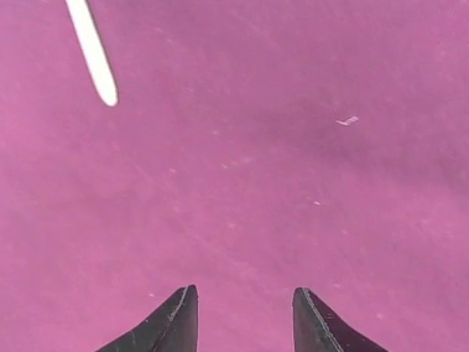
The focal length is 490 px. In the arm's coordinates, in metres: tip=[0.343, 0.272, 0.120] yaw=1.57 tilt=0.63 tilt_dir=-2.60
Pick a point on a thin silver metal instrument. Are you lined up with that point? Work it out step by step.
Thin silver metal instrument: at (86, 29)
Where the gripper would land if lowered straight down: (320, 209)
Offset right in the image ≈ -0.125 m
Offset up in the image ≈ 0.085 m
Image right, in the arm's axes = (cos(yaw), sin(yaw)) = (cos(1.57), sin(1.57)) = (0.001, 1.000)
Image up, in the arm's axes = (-sin(yaw), cos(yaw)) = (-1.000, 0.001)
Move = offset right × image right + offset up × image up = -0.125 × (0.001, 1.000) + 0.085 × (-1.000, 0.001) = (-0.085, -0.125) m
Goal = tip + move = (0.343, 0.272) + (-0.085, -0.125) = (0.258, 0.147) m
Distance to move = √((-0.085)² + (-0.125)²) = 0.151 m
Lined up (within 0.02 m)? 0.151 ≥ 0.02, so no
